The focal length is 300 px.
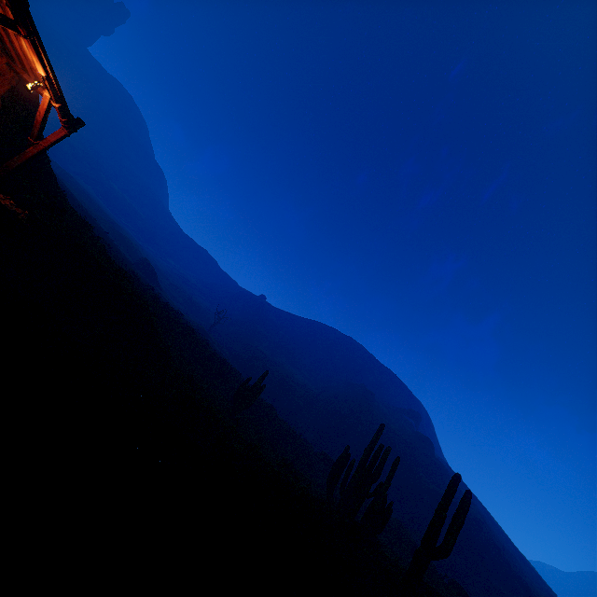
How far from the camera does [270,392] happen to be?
5156cm

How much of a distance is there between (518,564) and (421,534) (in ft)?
75.1

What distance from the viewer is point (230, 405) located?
87.7 ft

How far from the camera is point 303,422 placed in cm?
4866

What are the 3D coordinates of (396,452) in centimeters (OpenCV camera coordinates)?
(1642, 2576, 4981)

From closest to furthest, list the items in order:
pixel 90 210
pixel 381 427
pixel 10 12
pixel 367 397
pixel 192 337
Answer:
1. pixel 10 12
2. pixel 381 427
3. pixel 192 337
4. pixel 90 210
5. pixel 367 397

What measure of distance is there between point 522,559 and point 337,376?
46.3m

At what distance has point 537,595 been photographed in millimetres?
37375

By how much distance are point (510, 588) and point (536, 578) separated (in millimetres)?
22726

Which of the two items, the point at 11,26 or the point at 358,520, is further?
the point at 358,520

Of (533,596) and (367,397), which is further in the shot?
(367,397)

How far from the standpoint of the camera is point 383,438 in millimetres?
51844

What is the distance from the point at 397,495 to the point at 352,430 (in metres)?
11.8

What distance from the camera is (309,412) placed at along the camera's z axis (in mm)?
52875

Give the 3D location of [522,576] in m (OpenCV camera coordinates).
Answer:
(29.97, 37.20, 39.88)

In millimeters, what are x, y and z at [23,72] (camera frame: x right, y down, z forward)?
(-8973, -7389, 9750)

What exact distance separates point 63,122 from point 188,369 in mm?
18359

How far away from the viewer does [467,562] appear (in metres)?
34.1

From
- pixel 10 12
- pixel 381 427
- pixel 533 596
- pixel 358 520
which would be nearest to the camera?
pixel 10 12

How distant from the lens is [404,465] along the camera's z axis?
47.8m

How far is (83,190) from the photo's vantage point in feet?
222

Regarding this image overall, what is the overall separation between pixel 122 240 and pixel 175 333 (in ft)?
141

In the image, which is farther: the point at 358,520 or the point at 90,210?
the point at 90,210
